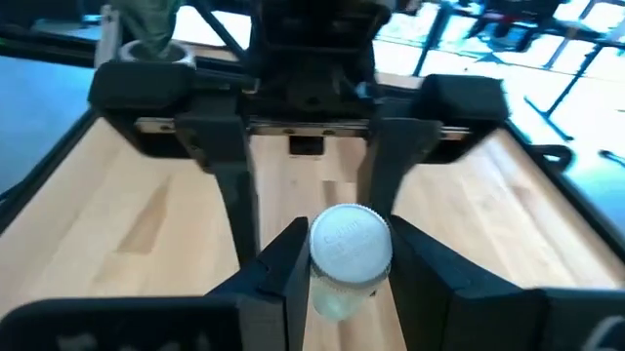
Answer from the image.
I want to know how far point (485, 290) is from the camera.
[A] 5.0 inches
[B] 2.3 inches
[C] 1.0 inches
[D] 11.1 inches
B
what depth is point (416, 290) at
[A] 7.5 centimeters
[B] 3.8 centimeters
A
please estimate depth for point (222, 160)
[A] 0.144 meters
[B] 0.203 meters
A
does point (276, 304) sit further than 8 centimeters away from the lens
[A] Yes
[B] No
B
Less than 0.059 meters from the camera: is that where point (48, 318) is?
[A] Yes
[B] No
A
